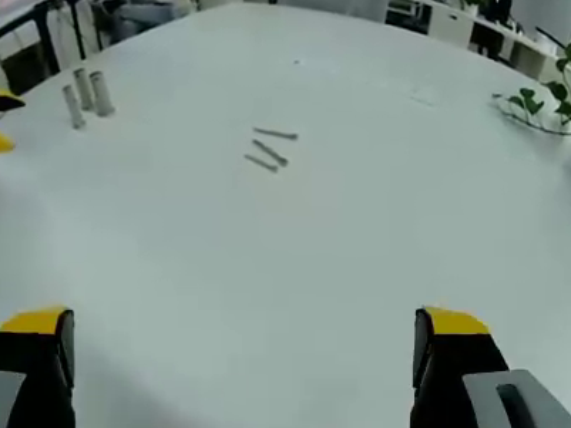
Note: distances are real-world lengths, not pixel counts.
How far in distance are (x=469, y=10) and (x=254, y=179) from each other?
328.0 centimetres

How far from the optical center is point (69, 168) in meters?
0.276

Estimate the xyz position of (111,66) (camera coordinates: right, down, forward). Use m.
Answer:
(-0.344, -0.297, 0.482)

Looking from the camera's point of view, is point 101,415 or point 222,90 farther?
point 222,90

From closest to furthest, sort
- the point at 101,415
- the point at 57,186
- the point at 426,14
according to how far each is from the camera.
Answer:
1. the point at 101,415
2. the point at 57,186
3. the point at 426,14

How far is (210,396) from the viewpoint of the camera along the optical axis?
0.157 m

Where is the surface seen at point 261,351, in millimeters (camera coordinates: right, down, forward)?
(-13, 89, 181)

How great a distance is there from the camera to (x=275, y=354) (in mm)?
180

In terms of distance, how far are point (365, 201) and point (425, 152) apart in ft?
0.426

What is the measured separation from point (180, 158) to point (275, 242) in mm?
143

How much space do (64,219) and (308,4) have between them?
1.103m

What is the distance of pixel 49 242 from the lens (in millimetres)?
210

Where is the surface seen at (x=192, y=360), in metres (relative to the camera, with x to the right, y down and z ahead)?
(-0.055, 0.096, 0.171)

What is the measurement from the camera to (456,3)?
2.181 metres

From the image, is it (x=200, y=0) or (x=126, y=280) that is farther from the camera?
(x=200, y=0)

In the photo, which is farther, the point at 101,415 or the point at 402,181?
the point at 402,181

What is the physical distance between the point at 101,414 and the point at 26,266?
0.490ft

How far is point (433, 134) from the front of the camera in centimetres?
37.1

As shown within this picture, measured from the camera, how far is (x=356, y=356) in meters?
0.183

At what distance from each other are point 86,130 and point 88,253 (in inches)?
8.43

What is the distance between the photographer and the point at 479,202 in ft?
0.949

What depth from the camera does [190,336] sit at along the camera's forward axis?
18.2 centimetres

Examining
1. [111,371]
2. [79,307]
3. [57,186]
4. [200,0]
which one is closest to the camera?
[111,371]
